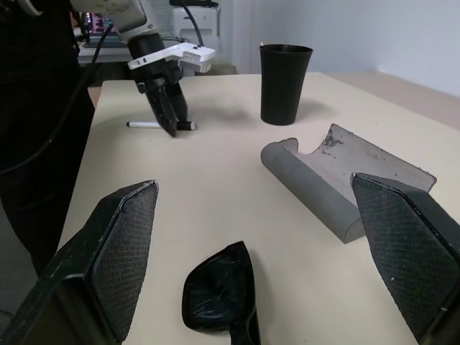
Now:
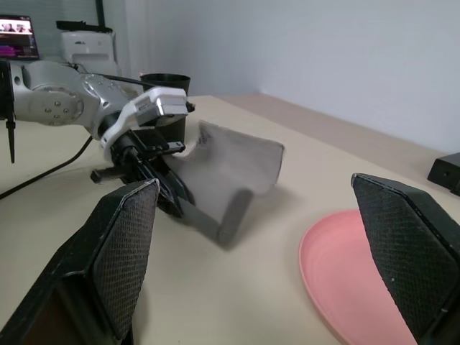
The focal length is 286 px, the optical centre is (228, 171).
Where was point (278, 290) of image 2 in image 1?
hidden
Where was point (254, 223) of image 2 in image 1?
hidden
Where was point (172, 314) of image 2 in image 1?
[296, 304]
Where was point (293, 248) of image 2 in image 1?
hidden
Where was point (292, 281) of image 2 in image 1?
hidden
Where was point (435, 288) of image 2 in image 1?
on the gripper
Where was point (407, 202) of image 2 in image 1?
on the gripper
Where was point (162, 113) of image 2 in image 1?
moved
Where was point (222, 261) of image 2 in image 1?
[349, 256]
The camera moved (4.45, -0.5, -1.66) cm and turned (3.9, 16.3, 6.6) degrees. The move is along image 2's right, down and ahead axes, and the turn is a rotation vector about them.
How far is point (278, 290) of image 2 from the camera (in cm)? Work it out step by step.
Match in image 1: hidden, so can't triangulate
Estimated depth ≈ 23.6 cm
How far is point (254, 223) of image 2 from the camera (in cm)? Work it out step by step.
Match in image 1: hidden, so can't triangulate
Estimated depth ≈ 31.4 cm
